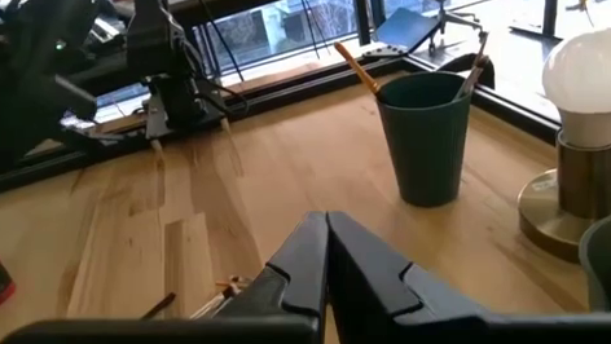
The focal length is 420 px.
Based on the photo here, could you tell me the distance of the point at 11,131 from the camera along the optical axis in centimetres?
36.0

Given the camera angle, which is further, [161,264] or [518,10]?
[518,10]

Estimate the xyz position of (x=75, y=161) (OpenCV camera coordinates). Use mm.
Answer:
(-344, -17, 613)

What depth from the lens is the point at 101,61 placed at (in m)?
0.898

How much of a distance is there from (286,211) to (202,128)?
0.887ft

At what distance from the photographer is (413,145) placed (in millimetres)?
354

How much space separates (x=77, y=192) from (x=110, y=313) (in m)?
0.265

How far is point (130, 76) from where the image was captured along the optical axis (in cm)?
89.9

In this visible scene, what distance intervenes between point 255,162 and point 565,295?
13.89 inches

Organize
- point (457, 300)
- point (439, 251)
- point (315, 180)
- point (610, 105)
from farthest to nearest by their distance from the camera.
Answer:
point (315, 180) → point (439, 251) → point (610, 105) → point (457, 300)

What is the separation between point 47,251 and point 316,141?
337mm

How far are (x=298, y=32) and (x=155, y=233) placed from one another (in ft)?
11.690

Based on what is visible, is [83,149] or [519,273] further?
[83,149]

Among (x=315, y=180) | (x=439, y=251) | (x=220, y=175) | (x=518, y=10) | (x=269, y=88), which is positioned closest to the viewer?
(x=439, y=251)

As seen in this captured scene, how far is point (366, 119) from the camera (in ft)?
1.874

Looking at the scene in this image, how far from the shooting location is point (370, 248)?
0.081m

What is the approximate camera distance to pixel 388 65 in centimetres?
68.8

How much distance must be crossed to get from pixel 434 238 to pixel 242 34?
3613 mm

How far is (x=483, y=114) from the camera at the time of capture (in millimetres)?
522

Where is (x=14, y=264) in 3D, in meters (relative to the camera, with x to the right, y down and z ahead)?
(-0.311, 0.099, 0.439)

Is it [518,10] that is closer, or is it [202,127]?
[202,127]

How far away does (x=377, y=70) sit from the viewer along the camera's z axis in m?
0.689

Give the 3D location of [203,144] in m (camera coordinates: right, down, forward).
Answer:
(-0.149, -0.041, 0.608)
